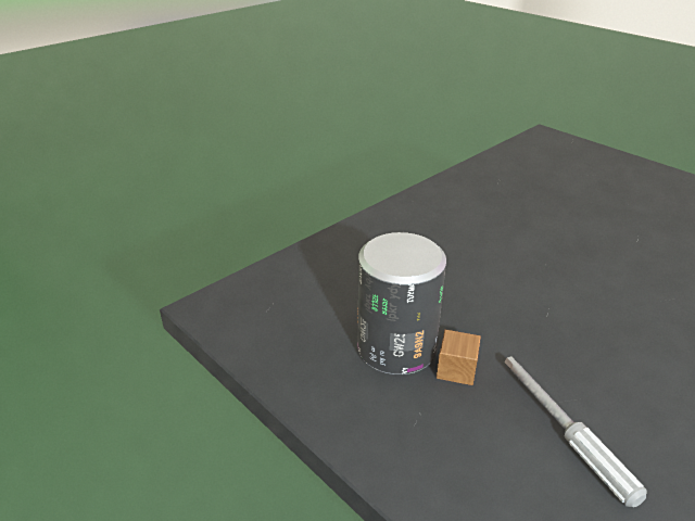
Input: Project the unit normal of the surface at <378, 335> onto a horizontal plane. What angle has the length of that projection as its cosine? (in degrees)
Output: About 0°.
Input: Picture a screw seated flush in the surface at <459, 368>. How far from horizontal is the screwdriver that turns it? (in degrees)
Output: About 0°.
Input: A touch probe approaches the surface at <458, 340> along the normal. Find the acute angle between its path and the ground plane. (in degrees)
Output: About 90°.
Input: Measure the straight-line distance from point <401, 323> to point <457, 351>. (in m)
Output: About 0.06 m.
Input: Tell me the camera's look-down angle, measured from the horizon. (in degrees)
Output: About 35°.
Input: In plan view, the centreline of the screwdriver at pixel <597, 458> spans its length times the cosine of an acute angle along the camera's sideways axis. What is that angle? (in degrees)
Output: About 66°.
